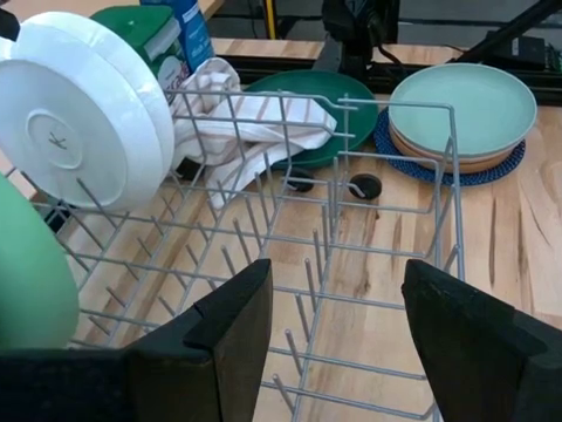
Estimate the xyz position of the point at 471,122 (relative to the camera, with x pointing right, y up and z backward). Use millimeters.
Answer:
(277, 129, -540)

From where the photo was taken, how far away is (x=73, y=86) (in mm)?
329

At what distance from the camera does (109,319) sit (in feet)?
1.470

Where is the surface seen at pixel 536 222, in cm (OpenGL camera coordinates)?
(32.3, -1.4, -46.3)

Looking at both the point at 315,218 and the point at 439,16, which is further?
the point at 439,16

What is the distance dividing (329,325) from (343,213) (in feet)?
0.523

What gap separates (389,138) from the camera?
561 mm

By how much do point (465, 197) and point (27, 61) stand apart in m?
0.507

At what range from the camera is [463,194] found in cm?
50.7

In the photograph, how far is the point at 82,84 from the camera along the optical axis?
32.7cm

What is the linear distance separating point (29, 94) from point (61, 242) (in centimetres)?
22.7

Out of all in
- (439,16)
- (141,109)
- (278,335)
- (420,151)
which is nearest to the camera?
(141,109)

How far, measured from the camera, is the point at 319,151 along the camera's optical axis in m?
0.560

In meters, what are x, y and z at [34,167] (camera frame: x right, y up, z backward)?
(-0.249, 0.044, -0.389)

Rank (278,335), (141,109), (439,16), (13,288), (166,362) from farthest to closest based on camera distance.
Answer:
(439,16) → (278,335) → (141,109) → (13,288) → (166,362)

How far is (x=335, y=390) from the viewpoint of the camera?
0.368 meters

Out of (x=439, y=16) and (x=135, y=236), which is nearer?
(x=135, y=236)

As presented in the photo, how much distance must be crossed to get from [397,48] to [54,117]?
2.171 feet

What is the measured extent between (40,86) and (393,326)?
0.409 m

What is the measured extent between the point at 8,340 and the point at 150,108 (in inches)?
8.70

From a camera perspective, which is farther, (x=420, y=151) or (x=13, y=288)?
(x=420, y=151)

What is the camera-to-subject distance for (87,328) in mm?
445

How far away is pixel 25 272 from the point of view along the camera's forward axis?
0.249m
